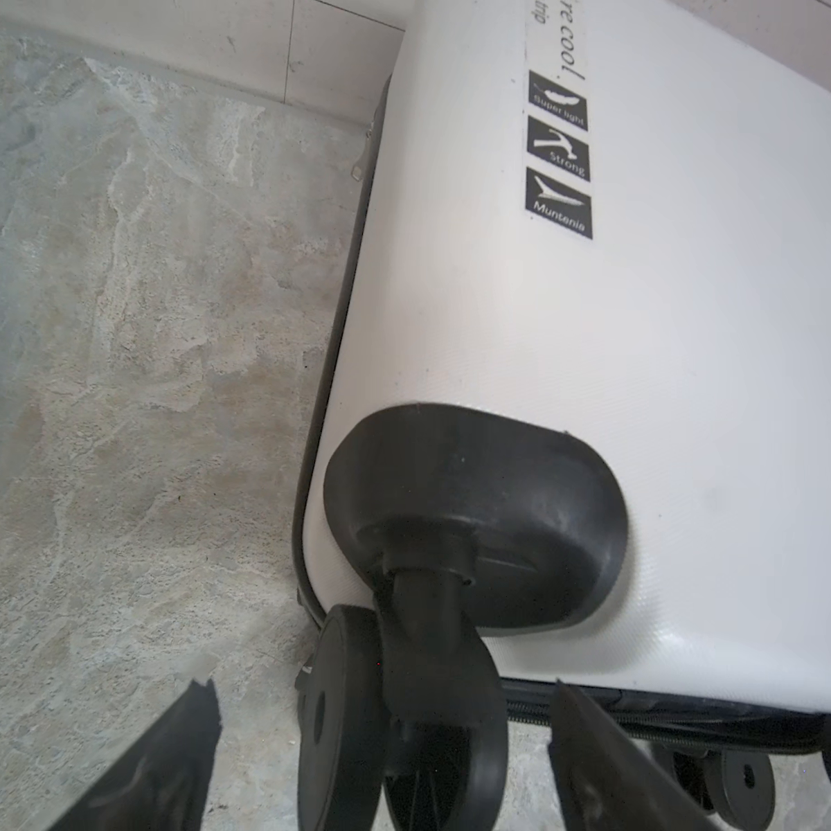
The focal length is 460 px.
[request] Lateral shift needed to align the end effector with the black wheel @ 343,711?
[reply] left: 0.7 centimetres
